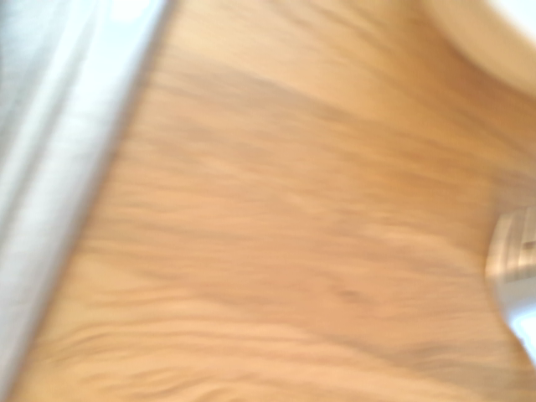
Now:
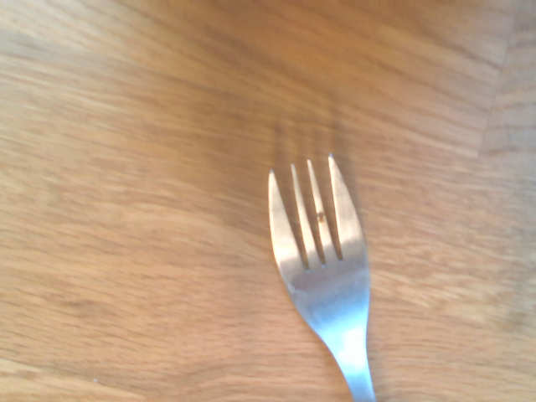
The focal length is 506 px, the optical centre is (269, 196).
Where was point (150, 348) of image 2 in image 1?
[394, 329]
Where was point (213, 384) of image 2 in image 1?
[436, 358]
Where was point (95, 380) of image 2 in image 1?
[354, 349]
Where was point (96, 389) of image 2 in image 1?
[355, 355]
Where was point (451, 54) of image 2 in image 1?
out of view
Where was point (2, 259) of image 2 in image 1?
[300, 258]
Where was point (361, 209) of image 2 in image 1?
out of view
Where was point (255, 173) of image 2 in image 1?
[476, 211]
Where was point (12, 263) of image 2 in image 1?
[306, 261]
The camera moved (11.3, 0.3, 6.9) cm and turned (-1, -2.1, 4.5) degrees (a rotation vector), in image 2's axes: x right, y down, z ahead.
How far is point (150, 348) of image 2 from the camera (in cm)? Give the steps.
Same point in image 1: (394, 329)
Lens distortion: small
With the camera's turn undone = (394, 329) rotated by (1, 2.1, -4.5) degrees = (423, 310)
Disparity in x = 423 - 150 = 273 px
Pixels from centre = 423 - 269 = 154 px
Depth = (focal length * move right - pixels from centre * move ahead) / disparity = (506 * 11.3 - 154 * 6.9) / 273 = (5717.8 - 1062.6) / 273 = 4655.2 / 273 = 17.1 cm
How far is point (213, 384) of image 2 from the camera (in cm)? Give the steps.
Same point in image 1: (436, 358)
Lens distortion: small
With the camera's turn undone = (436, 358) rotated by (1, 2.1, -4.5) degrees = (468, 336)
Disparity in x = 468 - 213 = 255 px
Pixels from centre = 468 - 269 = 199 px
Depth = (focal length * move right - pixels from centre * move ahead) / disparity = (506 * 11.3 - 199 * 6.9) / 255 = (5717.8 - 1373.1) / 255 = 4344.7 / 255 = 17.0 cm
